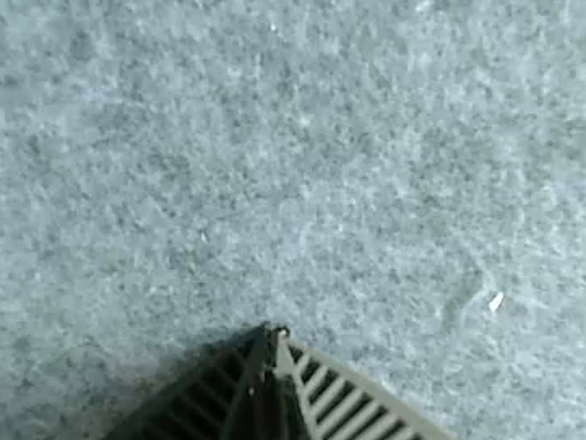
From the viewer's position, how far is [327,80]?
0.346 feet

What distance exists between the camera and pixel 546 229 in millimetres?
111

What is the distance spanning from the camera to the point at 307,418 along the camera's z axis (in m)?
0.101

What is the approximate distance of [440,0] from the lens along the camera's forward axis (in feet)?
0.334

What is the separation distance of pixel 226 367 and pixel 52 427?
3.3 centimetres

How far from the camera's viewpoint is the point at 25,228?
0.372 feet

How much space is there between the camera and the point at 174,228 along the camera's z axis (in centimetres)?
11.3

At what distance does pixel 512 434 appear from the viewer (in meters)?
0.122

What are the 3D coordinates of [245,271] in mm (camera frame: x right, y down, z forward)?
(-7, 8, 115)

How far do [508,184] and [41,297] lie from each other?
0.245 feet

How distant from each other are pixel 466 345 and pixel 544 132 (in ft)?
0.117

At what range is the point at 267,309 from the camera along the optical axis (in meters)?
0.116

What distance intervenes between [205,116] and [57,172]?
2.4cm

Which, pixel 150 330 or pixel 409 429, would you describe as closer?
pixel 409 429

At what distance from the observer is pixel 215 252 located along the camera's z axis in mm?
114

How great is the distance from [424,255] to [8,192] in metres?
0.064

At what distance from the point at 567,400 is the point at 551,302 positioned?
18 mm

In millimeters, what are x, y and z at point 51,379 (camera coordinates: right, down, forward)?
(-40, 26, 121)

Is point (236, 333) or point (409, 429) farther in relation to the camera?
point (236, 333)

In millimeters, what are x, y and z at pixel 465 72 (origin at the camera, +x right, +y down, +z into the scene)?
(25, -21, 104)

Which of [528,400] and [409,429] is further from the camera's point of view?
[528,400]
